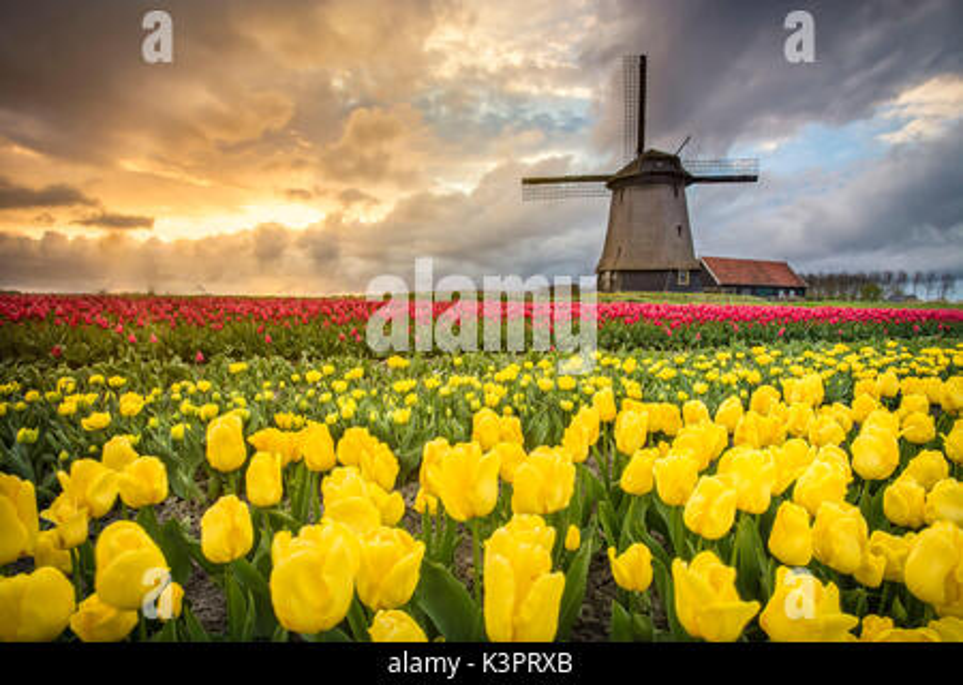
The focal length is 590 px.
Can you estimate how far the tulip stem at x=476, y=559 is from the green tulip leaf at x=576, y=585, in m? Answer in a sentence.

It comes to 0.091 m.

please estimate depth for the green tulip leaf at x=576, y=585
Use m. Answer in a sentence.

The camera is 0.511 m from the green tulip leaf at x=576, y=585.

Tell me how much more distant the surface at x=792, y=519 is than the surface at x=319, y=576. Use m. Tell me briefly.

0.094 m more distance.

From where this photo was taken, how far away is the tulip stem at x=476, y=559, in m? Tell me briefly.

About 0.511 m.

